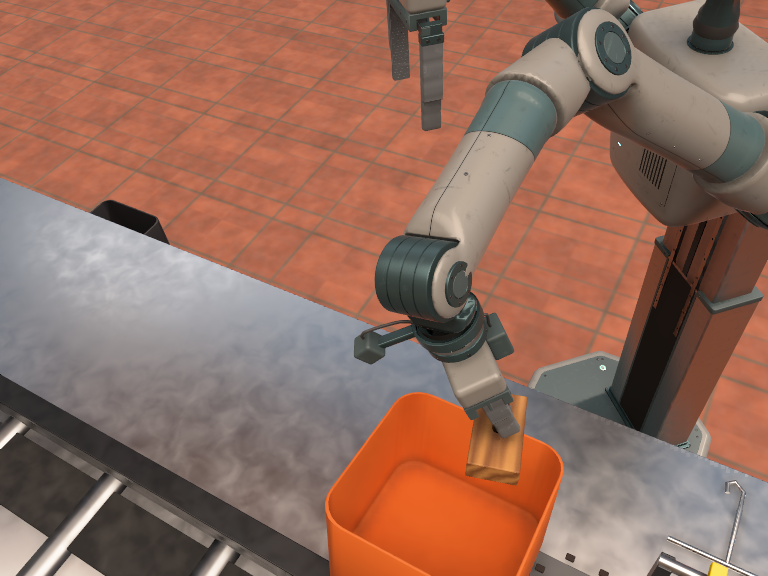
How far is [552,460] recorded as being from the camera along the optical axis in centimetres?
109.0

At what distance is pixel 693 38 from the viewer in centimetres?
105.2

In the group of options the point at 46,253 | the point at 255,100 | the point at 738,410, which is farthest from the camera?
the point at 255,100

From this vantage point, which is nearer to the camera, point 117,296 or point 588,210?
point 117,296

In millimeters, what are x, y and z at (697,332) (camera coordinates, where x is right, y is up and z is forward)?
(713, -101, 1522)

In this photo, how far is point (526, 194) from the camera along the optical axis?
3.11 m

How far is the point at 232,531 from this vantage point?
118.8cm

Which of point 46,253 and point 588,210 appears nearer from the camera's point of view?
point 46,253

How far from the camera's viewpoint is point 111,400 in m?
1.50

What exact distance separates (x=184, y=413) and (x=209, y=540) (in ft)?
0.98

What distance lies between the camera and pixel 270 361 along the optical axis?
1.54 metres

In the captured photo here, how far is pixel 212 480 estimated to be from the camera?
4.444 ft

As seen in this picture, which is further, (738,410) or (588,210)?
(588,210)

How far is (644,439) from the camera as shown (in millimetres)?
1334

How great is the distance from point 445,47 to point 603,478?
3288 millimetres

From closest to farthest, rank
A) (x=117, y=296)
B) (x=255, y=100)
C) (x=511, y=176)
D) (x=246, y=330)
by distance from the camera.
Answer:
(x=511, y=176) → (x=246, y=330) → (x=117, y=296) → (x=255, y=100)

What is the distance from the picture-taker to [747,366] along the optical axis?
2410mm

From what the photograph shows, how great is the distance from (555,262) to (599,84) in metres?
2.17

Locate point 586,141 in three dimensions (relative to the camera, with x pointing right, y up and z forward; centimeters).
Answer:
(100.7, 72.8, 332.8)

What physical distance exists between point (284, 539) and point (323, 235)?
1.99 meters

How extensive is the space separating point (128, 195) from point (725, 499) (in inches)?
117.10

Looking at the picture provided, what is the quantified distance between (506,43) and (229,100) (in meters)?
1.67

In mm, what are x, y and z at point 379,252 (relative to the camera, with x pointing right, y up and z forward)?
(-20, 156, 2942)
